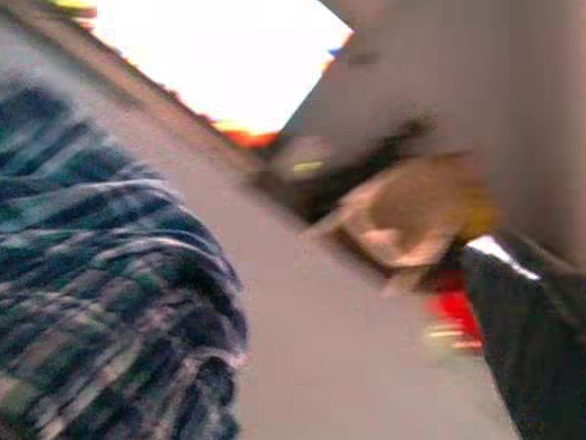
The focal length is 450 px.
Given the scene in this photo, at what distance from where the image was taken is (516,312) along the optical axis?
8.0cm

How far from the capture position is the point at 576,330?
6.6cm

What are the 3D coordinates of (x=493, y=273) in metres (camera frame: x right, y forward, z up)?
(0.039, 0.088, -0.010)

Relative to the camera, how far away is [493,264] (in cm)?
8.8

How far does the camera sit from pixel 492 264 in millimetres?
89

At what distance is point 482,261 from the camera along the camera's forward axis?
0.09 metres

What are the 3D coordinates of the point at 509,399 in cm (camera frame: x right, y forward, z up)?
(4.1, 8.5, -3.4)

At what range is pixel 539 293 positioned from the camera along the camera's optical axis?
0.240 ft

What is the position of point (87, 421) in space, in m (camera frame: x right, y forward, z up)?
(-0.052, 0.116, -0.051)

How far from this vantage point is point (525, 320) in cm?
7.7

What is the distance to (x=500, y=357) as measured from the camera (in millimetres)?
88

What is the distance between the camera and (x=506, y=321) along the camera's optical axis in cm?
8.4
